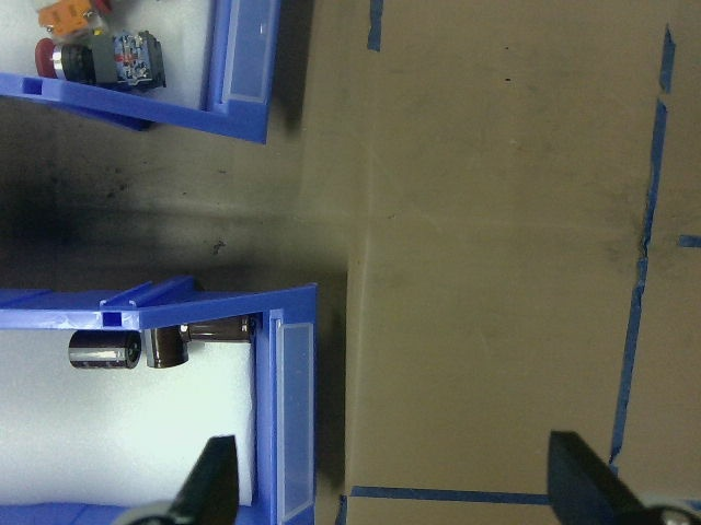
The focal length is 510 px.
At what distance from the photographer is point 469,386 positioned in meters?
0.43

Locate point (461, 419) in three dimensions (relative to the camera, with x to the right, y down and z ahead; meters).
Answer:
(0.092, 0.136, 0.437)

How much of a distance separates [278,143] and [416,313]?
0.18 metres

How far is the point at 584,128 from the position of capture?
408 millimetres

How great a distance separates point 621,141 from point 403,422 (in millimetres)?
295

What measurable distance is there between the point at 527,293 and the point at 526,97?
0.16m

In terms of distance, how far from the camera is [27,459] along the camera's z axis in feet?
1.33

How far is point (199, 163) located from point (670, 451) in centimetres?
47.4

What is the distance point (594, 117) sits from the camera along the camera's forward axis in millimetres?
407

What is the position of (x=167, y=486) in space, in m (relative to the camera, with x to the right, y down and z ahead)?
(-0.153, 0.183, 0.411)

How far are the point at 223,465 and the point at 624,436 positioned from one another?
1.393ft

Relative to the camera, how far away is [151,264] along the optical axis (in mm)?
415

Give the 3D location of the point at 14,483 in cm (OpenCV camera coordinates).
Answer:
(-27.6, 18.1, 40.8)

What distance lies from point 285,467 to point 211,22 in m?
0.33

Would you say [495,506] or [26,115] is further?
[495,506]

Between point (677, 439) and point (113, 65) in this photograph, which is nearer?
point (113, 65)

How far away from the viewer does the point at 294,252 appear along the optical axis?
41.6cm

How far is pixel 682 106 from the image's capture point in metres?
0.41

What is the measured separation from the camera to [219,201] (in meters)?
0.41

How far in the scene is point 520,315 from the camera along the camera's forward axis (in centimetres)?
42.6
